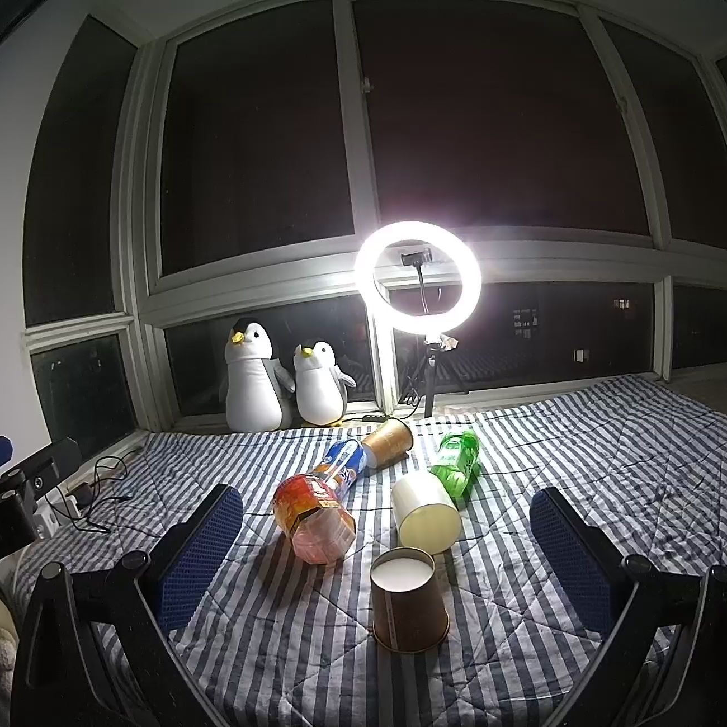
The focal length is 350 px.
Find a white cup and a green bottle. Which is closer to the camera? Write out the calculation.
White cup: at (425, 512), depth ~ 35.6 cm
Green bottle: at (459, 459), depth ~ 48.2 cm
Depths: 35.6 < 48.2
Closer: white cup
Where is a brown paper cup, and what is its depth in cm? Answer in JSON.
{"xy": [409, 602], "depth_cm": 22.8}
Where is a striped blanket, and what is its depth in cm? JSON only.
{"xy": [635, 476], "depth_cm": 42.6}
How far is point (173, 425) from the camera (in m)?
0.94
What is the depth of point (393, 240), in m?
0.63
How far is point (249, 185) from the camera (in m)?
0.77
